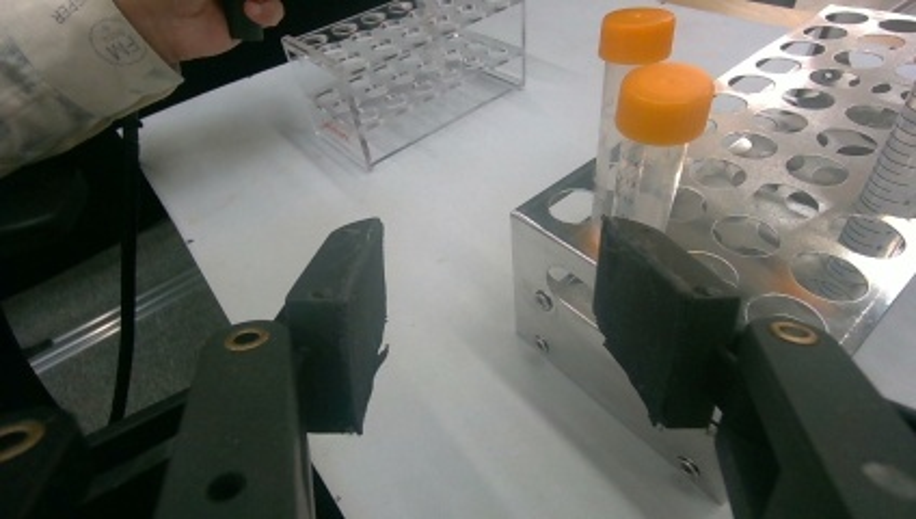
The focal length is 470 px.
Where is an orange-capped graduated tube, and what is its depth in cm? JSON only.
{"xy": [666, 89], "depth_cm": 10.8}
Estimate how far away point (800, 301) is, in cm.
12.7
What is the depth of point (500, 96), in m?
0.373
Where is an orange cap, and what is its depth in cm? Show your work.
Pixel: (638, 29)
Endpoints: (601, 36), (672, 36)
Size in the image = 672 - 601 = 71 px
Physical size ≈ 2.0 cm
Distance = focal length * physical size / size in the image = 470 * 2.0 / 71 = 13.2 cm
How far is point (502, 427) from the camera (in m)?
0.187
